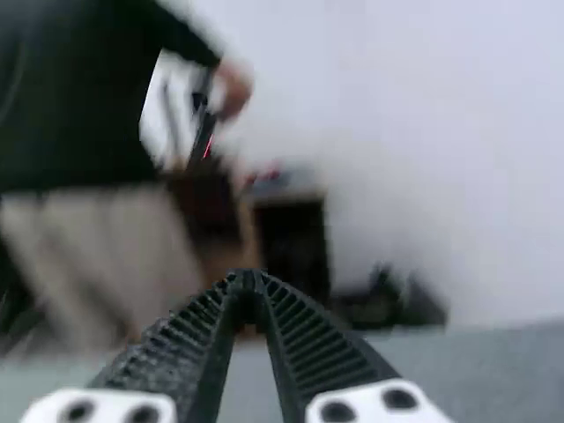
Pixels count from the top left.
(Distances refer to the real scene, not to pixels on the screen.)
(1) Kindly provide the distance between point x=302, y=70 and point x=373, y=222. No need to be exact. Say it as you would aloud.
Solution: fifty-seven centimetres
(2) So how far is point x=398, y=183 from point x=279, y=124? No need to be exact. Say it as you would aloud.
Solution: forty-five centimetres
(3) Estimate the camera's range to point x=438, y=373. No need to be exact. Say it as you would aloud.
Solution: fifty-one centimetres
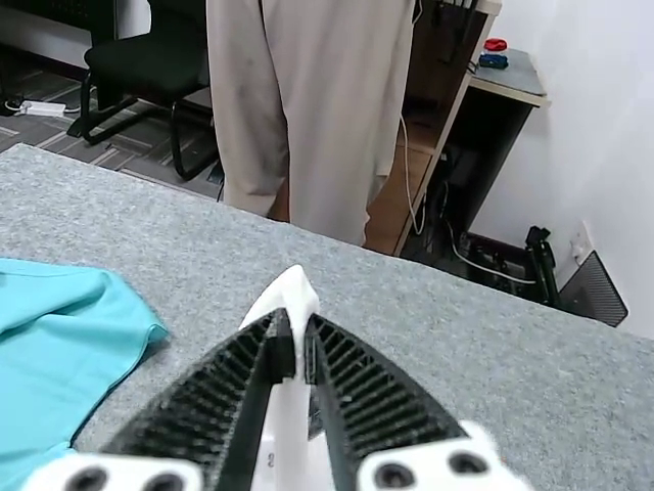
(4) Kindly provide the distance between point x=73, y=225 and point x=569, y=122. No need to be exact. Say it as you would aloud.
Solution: one hundred twenty centimetres
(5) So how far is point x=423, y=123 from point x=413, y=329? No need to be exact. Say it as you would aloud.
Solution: seventy centimetres
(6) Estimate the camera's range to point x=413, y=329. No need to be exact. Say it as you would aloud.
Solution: forty-eight centimetres
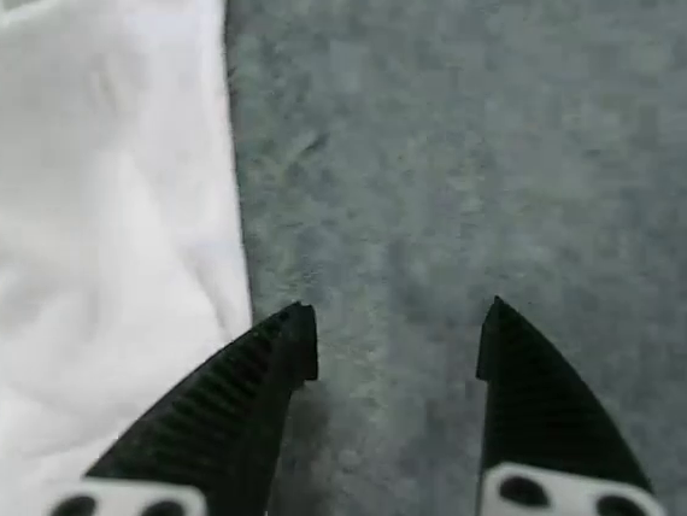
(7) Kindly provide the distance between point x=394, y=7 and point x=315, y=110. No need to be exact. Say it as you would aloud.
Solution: four centimetres
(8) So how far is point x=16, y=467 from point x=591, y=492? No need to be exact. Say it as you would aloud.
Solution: seventeen centimetres
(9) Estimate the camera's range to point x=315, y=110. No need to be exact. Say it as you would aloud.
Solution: sixteen centimetres
